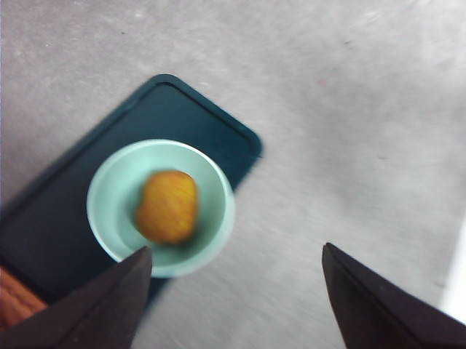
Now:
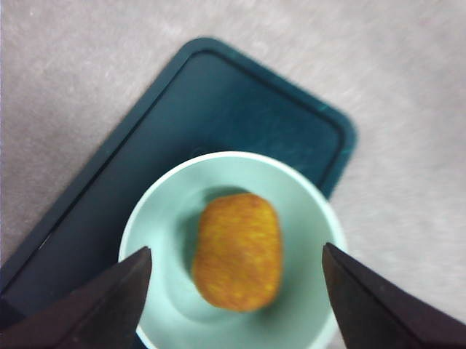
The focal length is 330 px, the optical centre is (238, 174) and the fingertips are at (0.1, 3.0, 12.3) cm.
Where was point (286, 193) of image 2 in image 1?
[204, 173]
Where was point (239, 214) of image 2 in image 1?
[171, 181]
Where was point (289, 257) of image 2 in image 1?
[202, 213]
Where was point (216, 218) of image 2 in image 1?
[155, 183]
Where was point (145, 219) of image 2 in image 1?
[108, 180]
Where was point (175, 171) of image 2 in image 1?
[132, 150]
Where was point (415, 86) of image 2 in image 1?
[309, 122]
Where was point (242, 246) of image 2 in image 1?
[169, 198]
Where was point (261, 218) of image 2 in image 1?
[185, 184]
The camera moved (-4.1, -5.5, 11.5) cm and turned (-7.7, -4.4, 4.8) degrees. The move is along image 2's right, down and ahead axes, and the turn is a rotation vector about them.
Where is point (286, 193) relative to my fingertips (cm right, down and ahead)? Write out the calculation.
Match in image 1: (204, 173)
Lens distortion: small
With the camera's turn undone = (204, 173) rotated by (7.7, 4.4, -4.8) degrees = (227, 130)
Disparity in y = 130 − 193 = -63 px
Pixels from centre = 130 − 174 = -44 px
Depth = (focal length × move down − pixels from centre × move ahead) / disparity = (330 × (-5.5) − (-44) × 11.5) / (-63) = (-1815 − (-506)) / (-63) = -1309 / (-63) = 20.8 cm
Right of the camera = (x − centre x) × depth / focal length = (286 − 238) × 20.8 / 330 = 3.0 cm
Down from the camera = (y − centre y) × depth / focal length = (193 − 174) × 20.8 / 330 = 1.2 cm
From the fingertips = (right, down, depth) − fingertips = (3.0, 1.2, 20.8) − (0.1, 3.0, 12.3) = (2.9, -1.8, 8.5) cm
Between the fingers? no
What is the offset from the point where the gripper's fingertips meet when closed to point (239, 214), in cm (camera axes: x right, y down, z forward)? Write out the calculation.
Match in image 1: (171, 181)
Lens distortion: small
With the camera's turn undone = (171, 181) rotated by (7.7, 4.4, -4.8) degrees = (196, 141)
Disparity in y = 141 − 214 = -73 px
Pixels from centre = 141 − 174 = -33 px
Depth = (focal length × move down − pixels from centre × move ahead) / disparity = (330 × (-5.5) − (-33) × 11.5) / (-73) = (-1815 − (-379.5)) / (-73) = -1435.5 / (-73) = 19.7 cm
Right of the camera = (x − centre x) × depth / focal length = (239 − 238) × 19.7 / 330 = 0.1 cm
Down from the camera = (y − centre y) × depth / focal length = (214 − 174) × 19.7 / 330 = 2.4 cm
From the fingertips = (right, down, depth) − fingertips = (0.1, 2.4, 19.7) − (0.1, 3.0, 12.3) = (0.0, -0.6, 7.4) cm
Between the fingers? no
